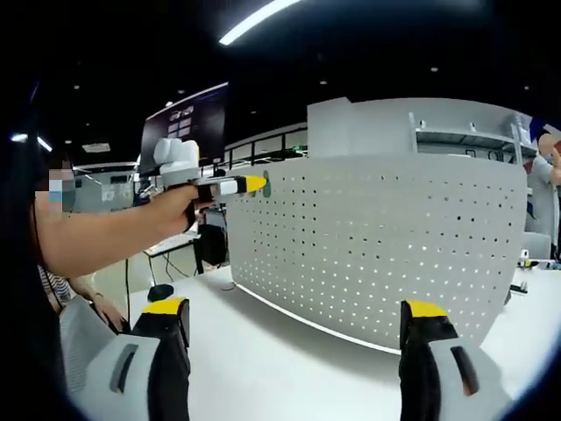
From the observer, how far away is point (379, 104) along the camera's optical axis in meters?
2.280

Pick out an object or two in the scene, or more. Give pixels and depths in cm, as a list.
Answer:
- table [280, 368]: 25.3 cm

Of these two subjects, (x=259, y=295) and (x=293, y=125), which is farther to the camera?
(x=293, y=125)

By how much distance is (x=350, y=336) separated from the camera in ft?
1.053

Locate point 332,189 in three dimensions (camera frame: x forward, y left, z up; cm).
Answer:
(32.0, -7.3, 4.5)

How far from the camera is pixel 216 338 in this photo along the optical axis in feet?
1.045

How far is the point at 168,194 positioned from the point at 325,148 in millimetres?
2924

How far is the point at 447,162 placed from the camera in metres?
0.190

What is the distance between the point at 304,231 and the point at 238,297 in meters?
0.311

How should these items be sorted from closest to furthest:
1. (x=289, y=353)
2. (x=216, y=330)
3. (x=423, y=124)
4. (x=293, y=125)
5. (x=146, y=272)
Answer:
(x=289, y=353)
(x=216, y=330)
(x=423, y=124)
(x=146, y=272)
(x=293, y=125)

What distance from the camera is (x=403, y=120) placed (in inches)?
82.92

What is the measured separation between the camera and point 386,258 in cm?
26.9

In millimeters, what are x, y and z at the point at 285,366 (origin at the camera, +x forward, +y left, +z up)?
(260, 12, -279)

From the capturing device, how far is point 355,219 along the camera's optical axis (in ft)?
0.982

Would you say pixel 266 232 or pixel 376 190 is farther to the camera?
pixel 266 232

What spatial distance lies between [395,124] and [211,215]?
3.232 metres

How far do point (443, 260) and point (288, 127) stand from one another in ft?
14.146

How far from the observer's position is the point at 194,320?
0.366m
